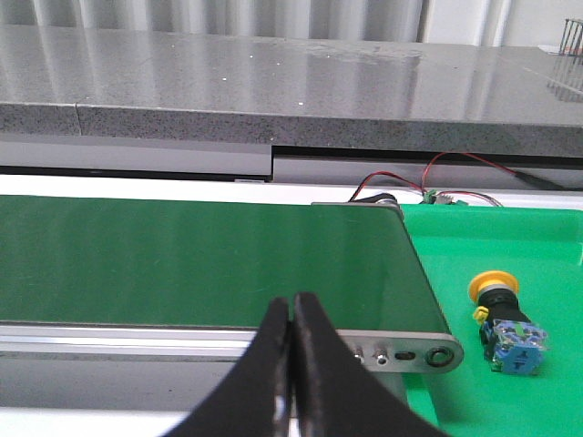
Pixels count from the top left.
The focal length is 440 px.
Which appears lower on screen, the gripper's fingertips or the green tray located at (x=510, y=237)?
The gripper's fingertips
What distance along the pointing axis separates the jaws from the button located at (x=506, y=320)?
16.2cm
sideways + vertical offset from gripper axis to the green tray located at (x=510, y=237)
Right 21.3cm, down 10.8cm
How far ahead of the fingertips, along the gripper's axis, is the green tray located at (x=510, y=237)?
29.8cm
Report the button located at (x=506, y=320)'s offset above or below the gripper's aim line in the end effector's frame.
Down 11.0cm
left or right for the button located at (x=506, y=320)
Right
